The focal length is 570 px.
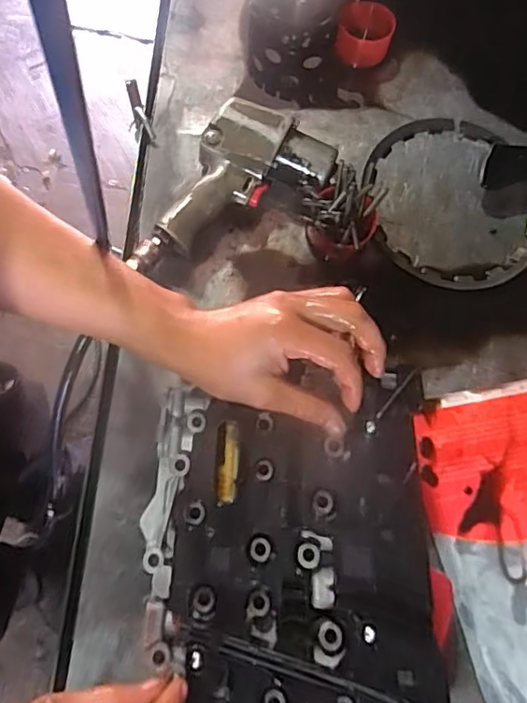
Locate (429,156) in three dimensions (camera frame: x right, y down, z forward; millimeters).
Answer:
(187, -226, 611)

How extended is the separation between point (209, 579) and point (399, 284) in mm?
319

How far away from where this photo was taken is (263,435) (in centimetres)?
44.8

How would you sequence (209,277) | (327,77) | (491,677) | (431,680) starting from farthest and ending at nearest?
1. (327,77)
2. (209,277)
3. (491,677)
4. (431,680)

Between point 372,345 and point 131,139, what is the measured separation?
130.1 centimetres

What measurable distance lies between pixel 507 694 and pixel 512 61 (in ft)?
3.478

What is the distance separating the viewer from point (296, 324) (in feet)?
1.282

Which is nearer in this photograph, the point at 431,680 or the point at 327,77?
the point at 431,680

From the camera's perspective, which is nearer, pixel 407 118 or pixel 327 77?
pixel 407 118

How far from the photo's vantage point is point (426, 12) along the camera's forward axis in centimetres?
110.9

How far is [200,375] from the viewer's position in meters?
0.409

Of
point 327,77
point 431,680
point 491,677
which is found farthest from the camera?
point 327,77

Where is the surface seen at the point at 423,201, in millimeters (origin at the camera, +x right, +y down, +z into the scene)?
(174, -171, 603)

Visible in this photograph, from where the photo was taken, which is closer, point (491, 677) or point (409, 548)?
point (409, 548)

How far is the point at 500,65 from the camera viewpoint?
1.100 m

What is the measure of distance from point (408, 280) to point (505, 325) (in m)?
0.099

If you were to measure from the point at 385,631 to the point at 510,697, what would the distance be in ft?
0.541

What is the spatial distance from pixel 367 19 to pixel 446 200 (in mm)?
236

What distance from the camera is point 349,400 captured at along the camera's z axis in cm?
42.6

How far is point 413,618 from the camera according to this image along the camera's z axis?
41.1 centimetres

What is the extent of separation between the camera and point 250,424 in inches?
17.70

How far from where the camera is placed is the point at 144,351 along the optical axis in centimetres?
41.1

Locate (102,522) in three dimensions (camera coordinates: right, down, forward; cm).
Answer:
(-13.1, 12.1, 51.0)
